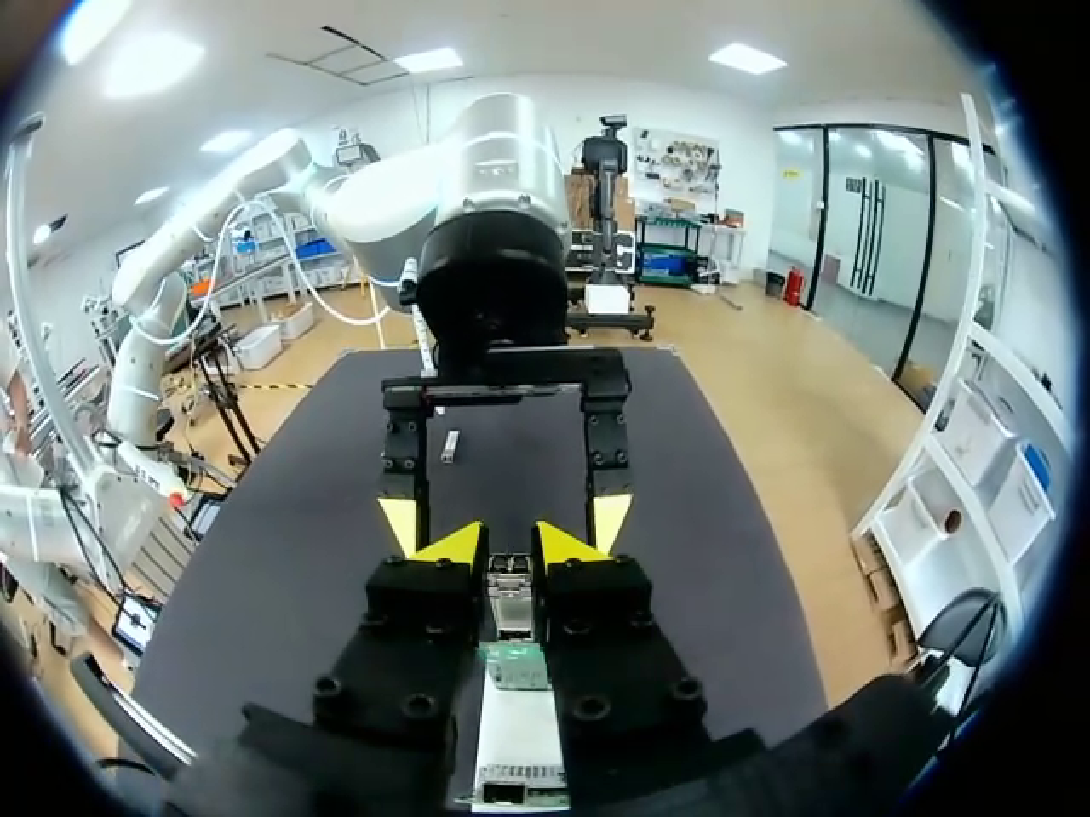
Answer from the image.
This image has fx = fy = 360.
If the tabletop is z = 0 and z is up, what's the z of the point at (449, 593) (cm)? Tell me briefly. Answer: It's 22.0 cm up.
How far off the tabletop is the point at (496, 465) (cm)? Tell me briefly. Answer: Its height is 0.0 cm.
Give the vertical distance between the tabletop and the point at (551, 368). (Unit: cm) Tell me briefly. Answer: It's 20.7 cm up.
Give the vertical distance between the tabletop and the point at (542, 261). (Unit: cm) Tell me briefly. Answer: Its height is 26.7 cm.
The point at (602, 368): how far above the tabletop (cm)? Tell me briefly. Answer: Its height is 20.7 cm.
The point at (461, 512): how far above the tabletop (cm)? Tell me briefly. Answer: Its height is 0.0 cm.
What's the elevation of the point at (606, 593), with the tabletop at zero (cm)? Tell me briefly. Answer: It's 21.8 cm up.
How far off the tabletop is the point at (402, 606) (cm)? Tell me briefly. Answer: Its height is 21.8 cm.
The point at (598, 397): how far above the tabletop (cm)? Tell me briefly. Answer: It's 19.5 cm up.
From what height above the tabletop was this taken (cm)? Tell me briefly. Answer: It's 29.9 cm up.
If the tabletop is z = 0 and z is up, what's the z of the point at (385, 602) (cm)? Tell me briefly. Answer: Its height is 21.8 cm.
